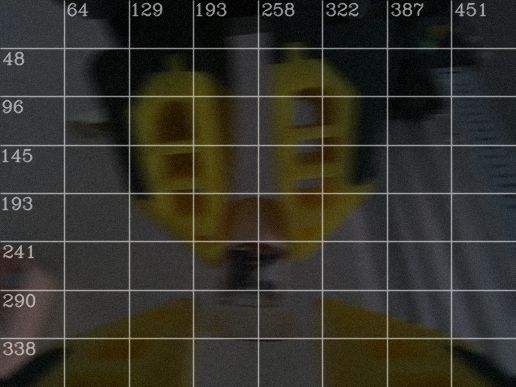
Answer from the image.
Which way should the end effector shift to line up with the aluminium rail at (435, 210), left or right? right
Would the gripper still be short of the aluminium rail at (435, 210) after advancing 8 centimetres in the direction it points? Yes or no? yes
